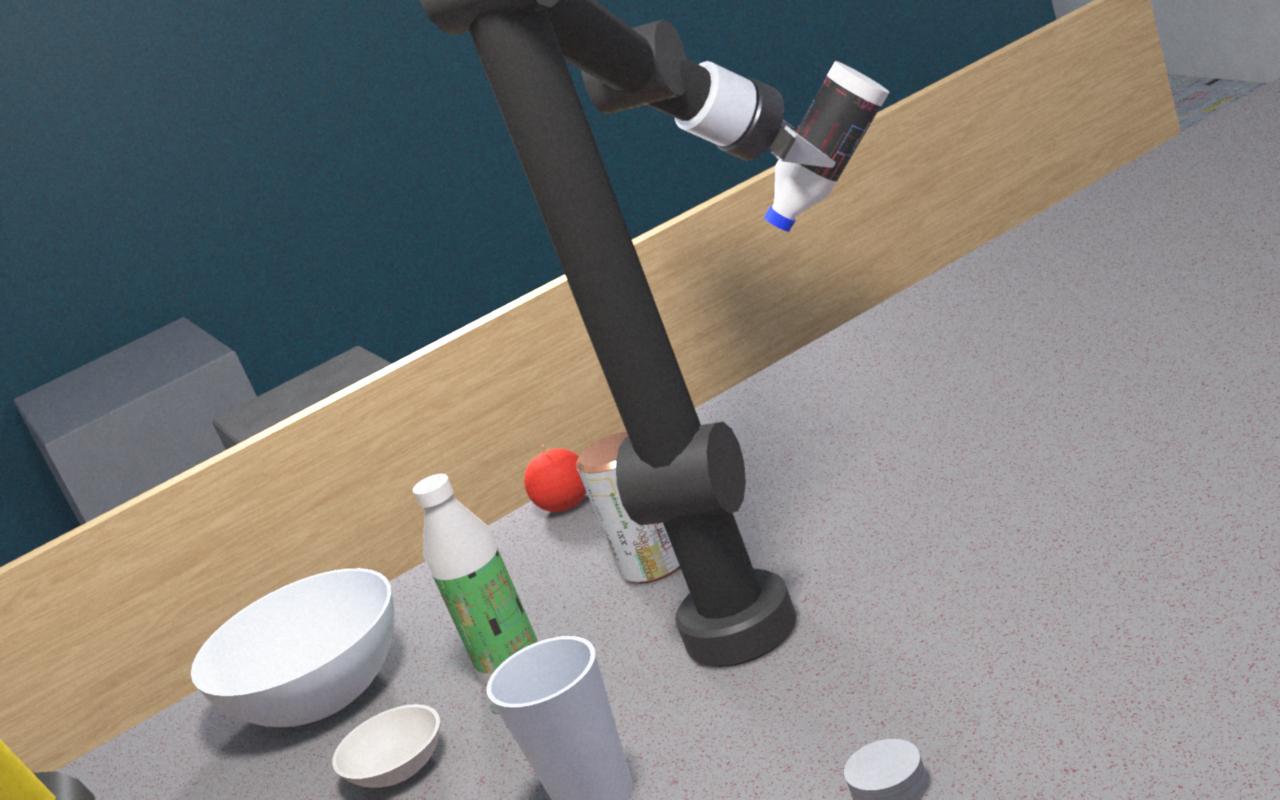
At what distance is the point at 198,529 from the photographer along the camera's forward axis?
6.065ft

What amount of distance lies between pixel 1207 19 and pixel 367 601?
375.9cm

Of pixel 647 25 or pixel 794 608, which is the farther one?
pixel 647 25

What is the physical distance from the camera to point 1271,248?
5.481ft

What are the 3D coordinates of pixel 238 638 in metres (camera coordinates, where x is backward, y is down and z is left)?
(-1.552, 0.218, 0.368)

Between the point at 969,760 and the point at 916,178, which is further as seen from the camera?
the point at 916,178

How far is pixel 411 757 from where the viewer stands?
1317mm

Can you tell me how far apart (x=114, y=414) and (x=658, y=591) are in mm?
2600

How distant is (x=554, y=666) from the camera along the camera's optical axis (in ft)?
4.044

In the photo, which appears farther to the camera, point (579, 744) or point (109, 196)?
point (109, 196)

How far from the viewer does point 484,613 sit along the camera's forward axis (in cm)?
139.3

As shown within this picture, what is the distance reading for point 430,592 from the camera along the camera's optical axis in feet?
5.341

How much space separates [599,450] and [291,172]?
314.0cm

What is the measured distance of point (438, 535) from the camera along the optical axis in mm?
1374

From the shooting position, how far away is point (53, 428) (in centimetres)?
382.0

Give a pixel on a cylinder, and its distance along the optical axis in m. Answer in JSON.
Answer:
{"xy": [886, 772], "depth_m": 1.112}

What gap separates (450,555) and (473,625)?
67 mm

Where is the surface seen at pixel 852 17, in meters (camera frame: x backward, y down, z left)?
(-4.963, -1.120, -0.622)
